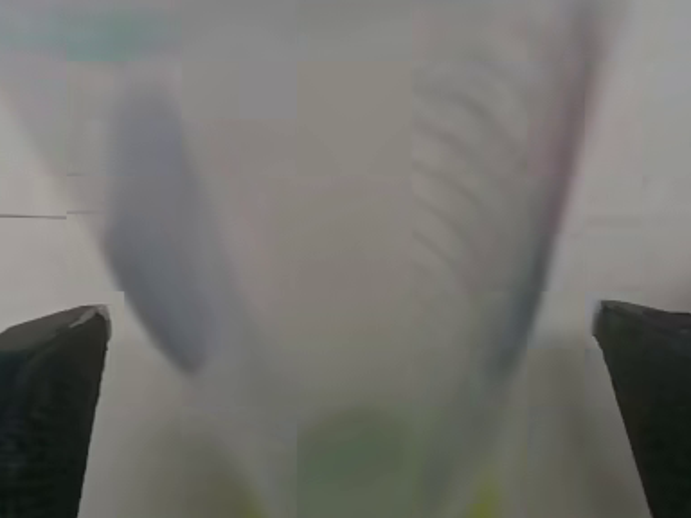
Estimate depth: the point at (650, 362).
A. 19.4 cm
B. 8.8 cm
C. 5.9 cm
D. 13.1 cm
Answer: B
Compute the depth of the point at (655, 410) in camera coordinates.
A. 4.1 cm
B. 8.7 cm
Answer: B
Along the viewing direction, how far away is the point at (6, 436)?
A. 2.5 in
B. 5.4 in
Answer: A
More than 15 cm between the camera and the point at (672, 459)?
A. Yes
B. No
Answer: B
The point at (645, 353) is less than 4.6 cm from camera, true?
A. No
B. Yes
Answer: A
